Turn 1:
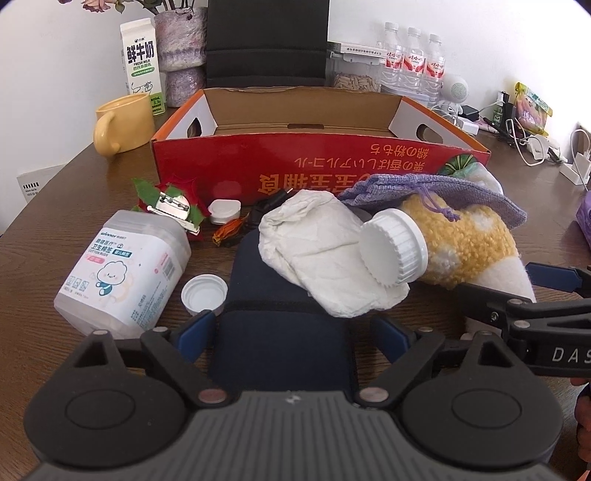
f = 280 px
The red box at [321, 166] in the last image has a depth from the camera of 22 cm.
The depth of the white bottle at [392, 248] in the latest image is 12 cm.
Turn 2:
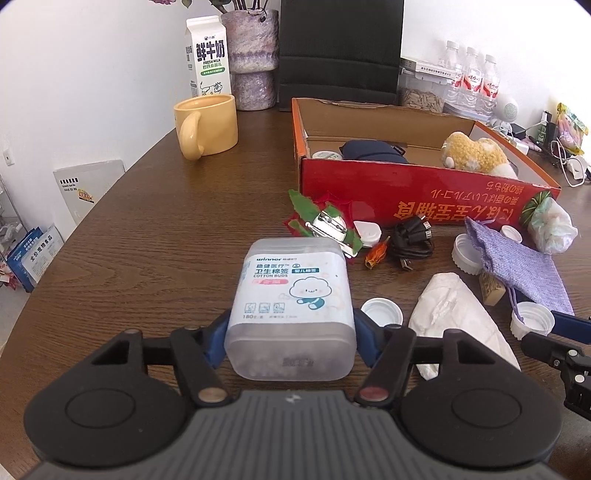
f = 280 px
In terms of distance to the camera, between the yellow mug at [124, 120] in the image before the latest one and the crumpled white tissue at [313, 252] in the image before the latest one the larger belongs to the yellow mug.
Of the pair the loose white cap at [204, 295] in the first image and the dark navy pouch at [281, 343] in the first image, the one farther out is the loose white cap.
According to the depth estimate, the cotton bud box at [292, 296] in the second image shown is 13 cm from the camera.
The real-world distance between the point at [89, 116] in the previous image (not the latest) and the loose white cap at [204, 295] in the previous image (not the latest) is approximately 84 cm.
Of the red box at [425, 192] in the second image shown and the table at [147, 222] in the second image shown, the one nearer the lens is the red box.
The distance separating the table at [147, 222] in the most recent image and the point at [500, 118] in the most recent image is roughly 84 cm.
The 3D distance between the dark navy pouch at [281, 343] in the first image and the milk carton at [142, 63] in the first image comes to 59 cm.
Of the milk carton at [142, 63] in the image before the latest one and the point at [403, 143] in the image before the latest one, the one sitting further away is the milk carton at [142, 63] in the image before the latest one.
